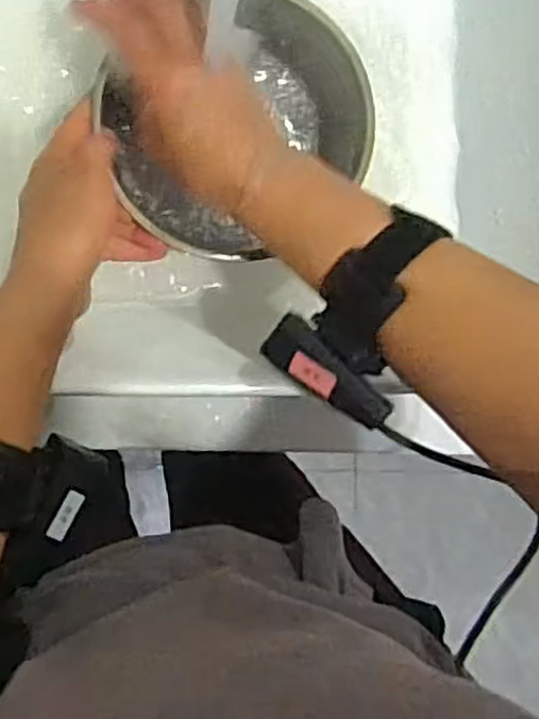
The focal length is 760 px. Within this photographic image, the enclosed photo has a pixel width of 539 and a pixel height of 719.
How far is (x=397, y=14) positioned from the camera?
0.536 meters

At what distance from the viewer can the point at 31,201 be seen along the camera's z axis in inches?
15.32

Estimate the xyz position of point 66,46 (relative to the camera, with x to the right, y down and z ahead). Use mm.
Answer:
(-141, -219, 489)

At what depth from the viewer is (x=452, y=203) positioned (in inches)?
22.16

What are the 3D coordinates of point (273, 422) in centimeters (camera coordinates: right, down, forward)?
(0.0, 4.3, 59.8)

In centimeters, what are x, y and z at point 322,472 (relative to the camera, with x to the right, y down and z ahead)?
(8.0, 17.7, 137.2)

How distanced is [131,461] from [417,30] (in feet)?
2.670

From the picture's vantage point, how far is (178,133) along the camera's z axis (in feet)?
1.275

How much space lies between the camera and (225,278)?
1.768 feet

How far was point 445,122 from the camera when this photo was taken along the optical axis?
554 mm

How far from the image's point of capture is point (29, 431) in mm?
370

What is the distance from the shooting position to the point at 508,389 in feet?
1.134

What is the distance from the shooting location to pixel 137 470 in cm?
117.5
